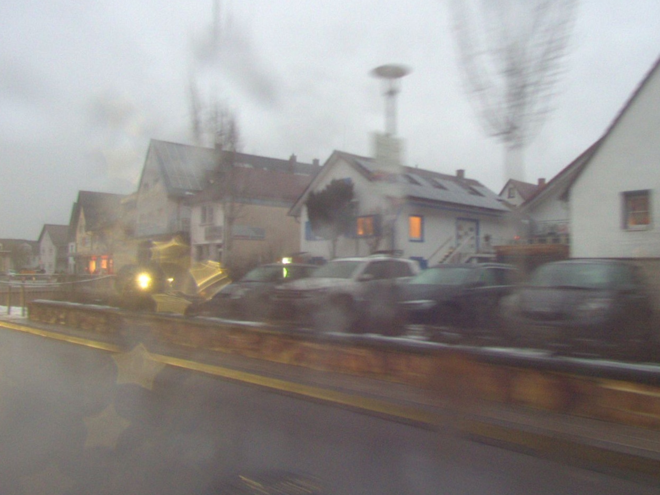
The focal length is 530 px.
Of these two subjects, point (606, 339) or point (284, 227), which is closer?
point (606, 339)

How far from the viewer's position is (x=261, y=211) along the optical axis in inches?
1572

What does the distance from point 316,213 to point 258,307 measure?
19.2 meters

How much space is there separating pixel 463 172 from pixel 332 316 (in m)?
32.0

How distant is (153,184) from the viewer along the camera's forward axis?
48.5 m

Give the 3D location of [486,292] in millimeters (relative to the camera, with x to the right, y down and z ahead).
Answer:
(1705, 474, 5621)

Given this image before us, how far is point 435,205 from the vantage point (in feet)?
93.5

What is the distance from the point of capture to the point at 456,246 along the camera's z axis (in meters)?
30.5

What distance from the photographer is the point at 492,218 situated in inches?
1302

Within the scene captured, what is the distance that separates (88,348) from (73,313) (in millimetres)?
2836

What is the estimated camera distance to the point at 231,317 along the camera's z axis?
8935mm

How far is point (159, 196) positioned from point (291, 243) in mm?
13307

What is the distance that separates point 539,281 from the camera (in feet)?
18.6

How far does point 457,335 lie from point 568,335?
122 cm

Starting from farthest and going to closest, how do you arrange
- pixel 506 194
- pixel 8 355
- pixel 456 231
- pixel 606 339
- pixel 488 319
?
pixel 506 194, pixel 456 231, pixel 8 355, pixel 488 319, pixel 606 339

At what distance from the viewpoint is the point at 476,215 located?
30.8 m

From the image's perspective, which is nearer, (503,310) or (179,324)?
(503,310)

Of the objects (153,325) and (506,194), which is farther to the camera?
(506,194)

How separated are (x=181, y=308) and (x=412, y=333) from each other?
15.7 ft

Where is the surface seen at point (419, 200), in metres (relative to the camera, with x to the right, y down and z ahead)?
(4.83, -2.44, 28.06)

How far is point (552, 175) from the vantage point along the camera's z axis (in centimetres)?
3353

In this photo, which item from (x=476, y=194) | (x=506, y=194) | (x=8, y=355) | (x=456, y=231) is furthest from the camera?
(x=506, y=194)

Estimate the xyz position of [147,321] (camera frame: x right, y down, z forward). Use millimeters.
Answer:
(-3340, 1323, 9863)
